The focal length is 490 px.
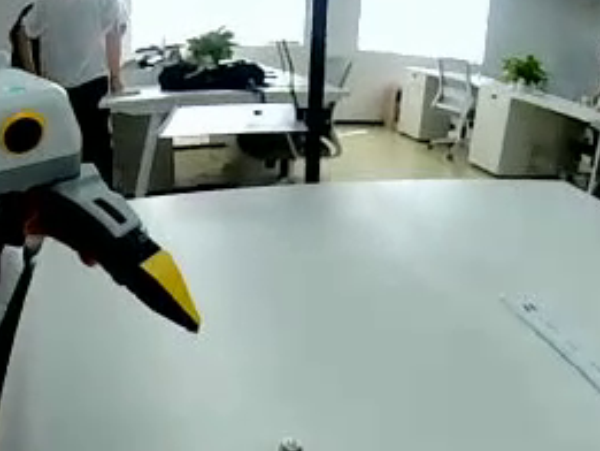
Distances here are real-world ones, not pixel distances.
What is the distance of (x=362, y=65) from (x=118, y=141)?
10.724ft

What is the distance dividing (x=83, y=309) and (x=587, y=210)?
1005 mm

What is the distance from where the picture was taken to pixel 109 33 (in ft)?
7.224

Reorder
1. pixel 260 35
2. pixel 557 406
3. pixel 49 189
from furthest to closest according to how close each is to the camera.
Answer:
pixel 260 35 > pixel 557 406 > pixel 49 189

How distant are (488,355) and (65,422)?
41.3 cm

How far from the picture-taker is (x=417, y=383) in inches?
16.75

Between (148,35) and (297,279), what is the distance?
438.5 cm

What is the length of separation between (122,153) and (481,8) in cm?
457.0

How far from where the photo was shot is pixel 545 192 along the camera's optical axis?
1052 millimetres

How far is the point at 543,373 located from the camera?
44.2cm

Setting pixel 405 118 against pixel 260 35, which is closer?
pixel 260 35

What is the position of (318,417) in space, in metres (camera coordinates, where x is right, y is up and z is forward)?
(0.016, -0.158, 0.380)

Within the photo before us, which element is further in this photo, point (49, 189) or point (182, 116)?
point (182, 116)

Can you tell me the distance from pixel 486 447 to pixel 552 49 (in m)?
6.506

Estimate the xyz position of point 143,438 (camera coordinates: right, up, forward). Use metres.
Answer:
(-0.123, -0.164, 0.342)

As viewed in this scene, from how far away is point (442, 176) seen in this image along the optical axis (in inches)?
154.55

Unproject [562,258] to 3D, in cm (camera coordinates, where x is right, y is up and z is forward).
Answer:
(42.2, -4.2, 70.7)

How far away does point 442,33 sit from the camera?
16.861ft

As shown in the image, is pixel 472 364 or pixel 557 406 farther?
pixel 472 364

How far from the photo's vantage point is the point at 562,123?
3945 mm

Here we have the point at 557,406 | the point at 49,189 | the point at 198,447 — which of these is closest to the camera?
the point at 49,189

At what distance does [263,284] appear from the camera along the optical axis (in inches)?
22.63

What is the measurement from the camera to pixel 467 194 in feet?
3.125
